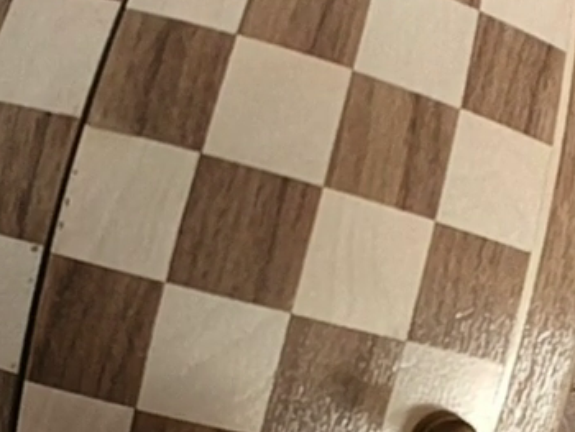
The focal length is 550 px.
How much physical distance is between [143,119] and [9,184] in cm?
3.5

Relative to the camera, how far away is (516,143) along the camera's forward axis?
0.14 metres

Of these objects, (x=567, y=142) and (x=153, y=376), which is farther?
(x=567, y=142)

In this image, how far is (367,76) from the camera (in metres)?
0.13

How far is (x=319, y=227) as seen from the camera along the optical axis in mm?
130

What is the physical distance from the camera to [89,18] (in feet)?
0.41

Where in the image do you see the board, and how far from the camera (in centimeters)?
(257, 170), 12.8 centimeters

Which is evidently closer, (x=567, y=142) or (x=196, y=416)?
(x=196, y=416)

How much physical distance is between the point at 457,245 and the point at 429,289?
0.01 metres

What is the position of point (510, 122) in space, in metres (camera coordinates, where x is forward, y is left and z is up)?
(0.140, -0.059, 0.026)

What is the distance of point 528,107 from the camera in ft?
0.46

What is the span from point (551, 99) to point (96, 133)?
0.395ft

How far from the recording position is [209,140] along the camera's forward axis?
0.13m

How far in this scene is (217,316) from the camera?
12.4 cm

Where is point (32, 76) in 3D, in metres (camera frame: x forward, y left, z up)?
(0.122, 0.061, 0.035)

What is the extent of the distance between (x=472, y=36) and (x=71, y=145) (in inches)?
4.17

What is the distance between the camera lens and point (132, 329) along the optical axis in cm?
12.1
